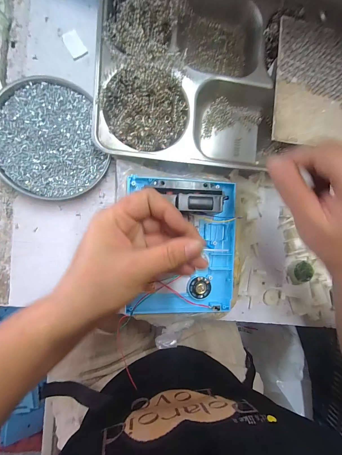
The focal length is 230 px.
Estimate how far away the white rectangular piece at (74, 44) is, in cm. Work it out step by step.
Edges: (66, 32), (81, 57)
Actual span ≈ 3.6 cm
Span in pixels = sqrt((81 - 66)^2 + (57 - 32)^2) = 29 px
Distance from the camera = focal length * actual span / span in pixels = 230 * 3.6 / 29 = 28.6 cm
